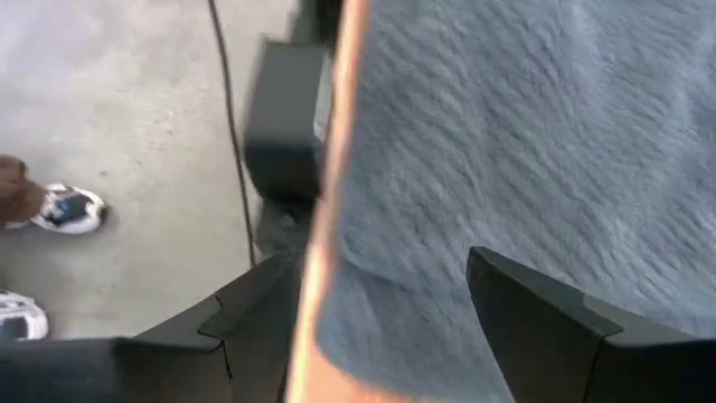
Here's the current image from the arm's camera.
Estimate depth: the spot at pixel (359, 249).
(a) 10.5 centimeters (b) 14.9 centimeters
(b)
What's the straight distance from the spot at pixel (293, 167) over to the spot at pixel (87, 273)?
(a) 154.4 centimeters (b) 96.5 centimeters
(b)
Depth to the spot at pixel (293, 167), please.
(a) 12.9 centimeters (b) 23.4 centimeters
(a)
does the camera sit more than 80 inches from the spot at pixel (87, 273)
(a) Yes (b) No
(b)
